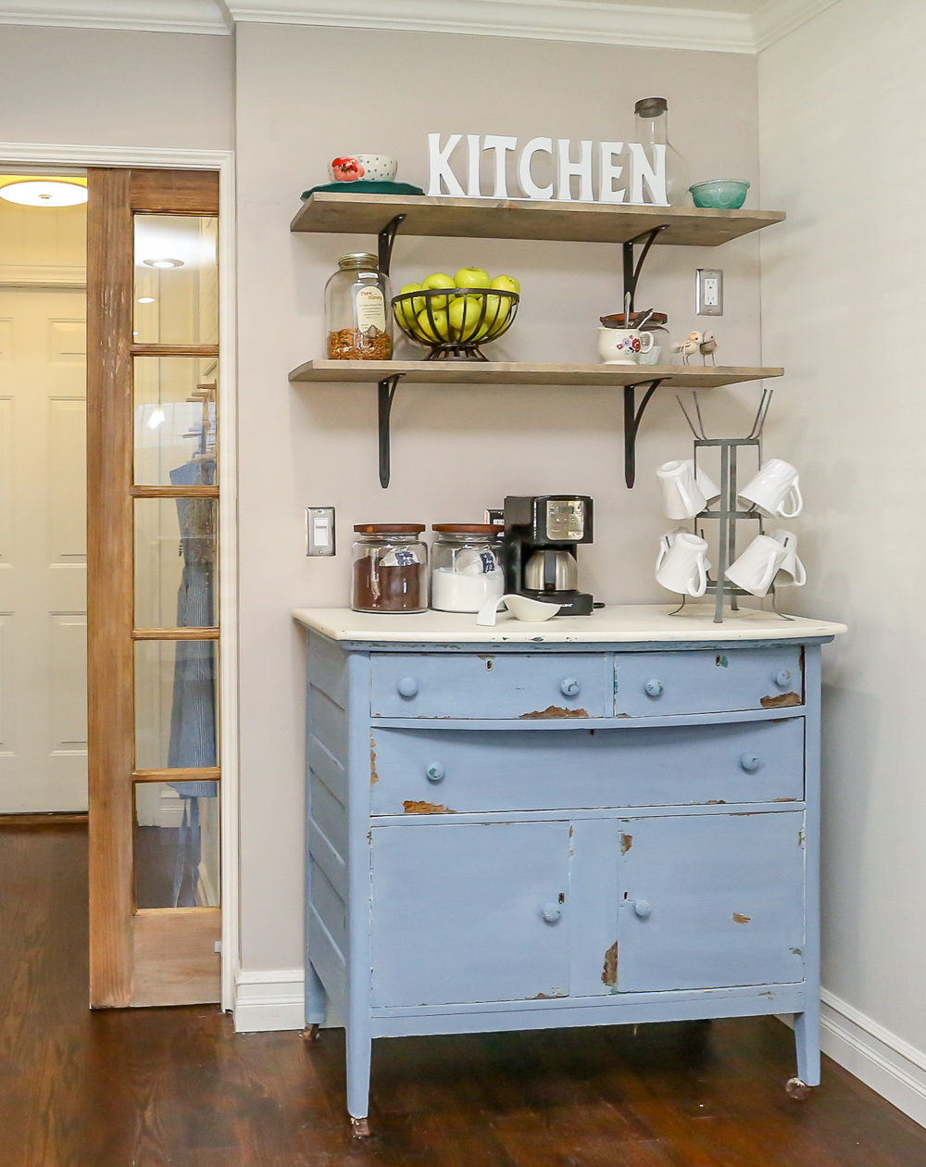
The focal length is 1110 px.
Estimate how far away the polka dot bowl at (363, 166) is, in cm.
239.6
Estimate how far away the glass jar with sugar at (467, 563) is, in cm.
244.5
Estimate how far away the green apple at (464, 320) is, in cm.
240.4
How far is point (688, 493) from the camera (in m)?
2.428
